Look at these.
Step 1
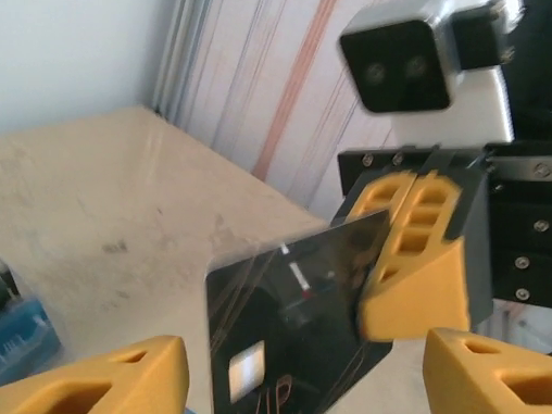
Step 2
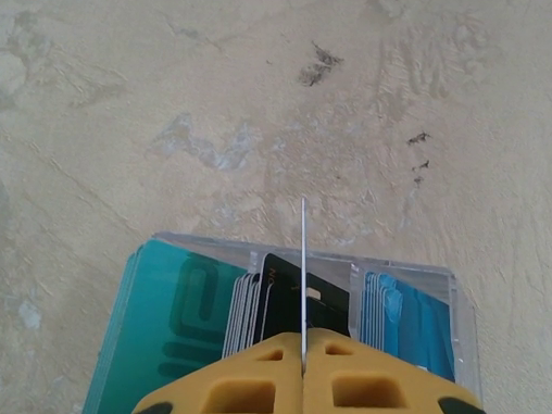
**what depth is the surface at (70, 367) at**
19.1 centimeters

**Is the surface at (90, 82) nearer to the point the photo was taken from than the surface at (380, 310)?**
No

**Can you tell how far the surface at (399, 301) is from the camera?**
13.8 centimeters

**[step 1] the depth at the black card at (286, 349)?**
10.8 centimeters

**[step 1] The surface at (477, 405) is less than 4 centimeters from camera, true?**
No

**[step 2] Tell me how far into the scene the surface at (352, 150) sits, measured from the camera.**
22.0 centimeters

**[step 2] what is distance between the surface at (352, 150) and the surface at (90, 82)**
17.2 centimeters

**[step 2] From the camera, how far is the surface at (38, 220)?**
22.8 centimeters

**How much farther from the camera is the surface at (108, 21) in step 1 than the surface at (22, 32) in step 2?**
44.5 centimeters

